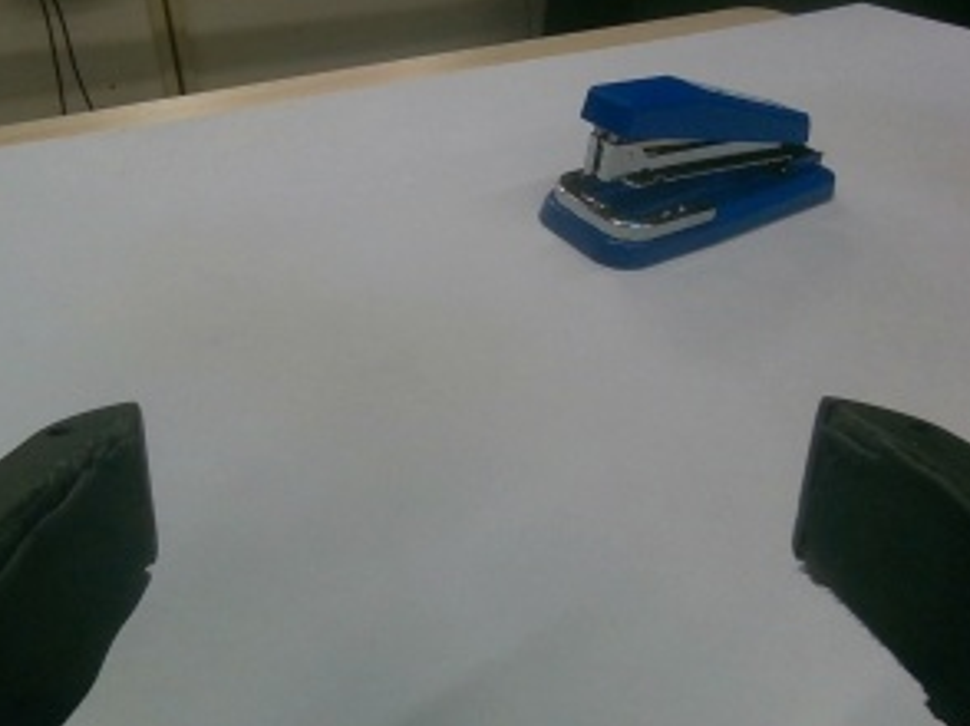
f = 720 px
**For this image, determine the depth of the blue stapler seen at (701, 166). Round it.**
About 29 centimetres.

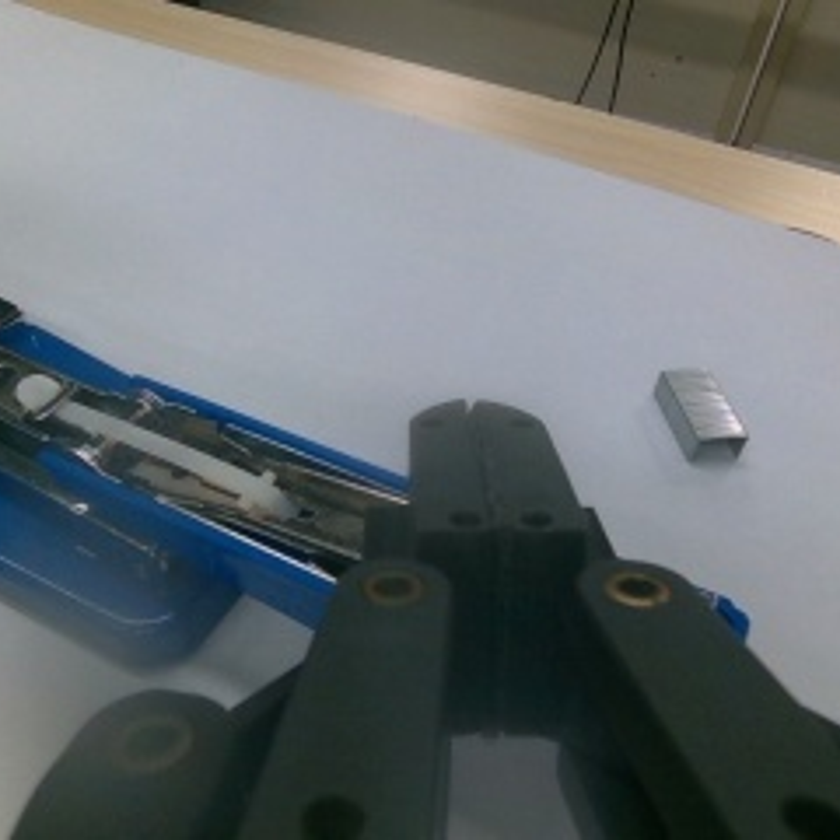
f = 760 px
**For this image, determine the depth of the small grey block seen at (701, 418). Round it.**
About 18 centimetres.

